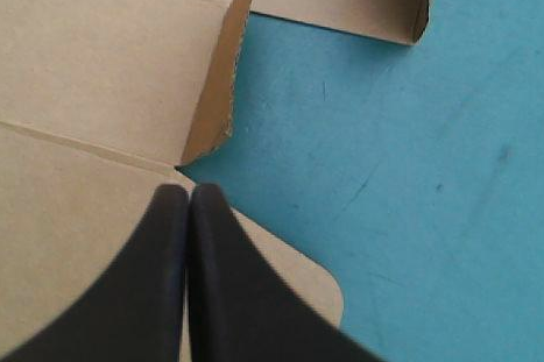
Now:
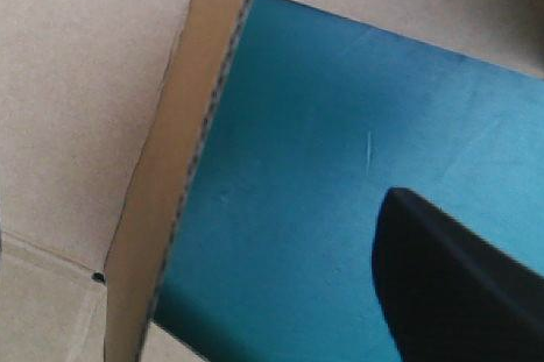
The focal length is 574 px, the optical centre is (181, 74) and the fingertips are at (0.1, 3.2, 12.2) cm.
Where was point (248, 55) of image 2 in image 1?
[253, 47]
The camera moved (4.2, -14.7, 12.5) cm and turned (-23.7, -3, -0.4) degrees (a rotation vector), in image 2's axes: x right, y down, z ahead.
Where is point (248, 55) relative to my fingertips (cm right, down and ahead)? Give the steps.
Same point in image 1: (253, 47)
Lens distortion: small
With the camera's turn undone = (253, 47) rotated by (23.7, 3, 0.4) degrees = (295, -212)
Disparity in y = -212 - 55 = -267 px
Pixels from centre = -212 - 74 = -286 px
Depth = (focal length · move down - pixels from centre · move ahead) / disparity = (574 · (-14.7) - (-286) · 12.5) / (-267) = (-8437.8 - (-3575)) / (-267) = -4862.8 / (-267) = 18.2 cm
Right of the camera = (x - centre x) · depth / focal length = (248 - 181) · 18.2 / 574 = 2.1 cm
Down from the camera = (y - centre y) · depth / focal length = (55 - 74) · 18.2 / 574 = -0.6 cm
From the fingertips = (right, down, depth) - fingertips = (2.1, -0.6, 18.2) - (0.1, 3.2, 12.2) = (2.0, -3.8, 6.0) cm
Between the fingers? no
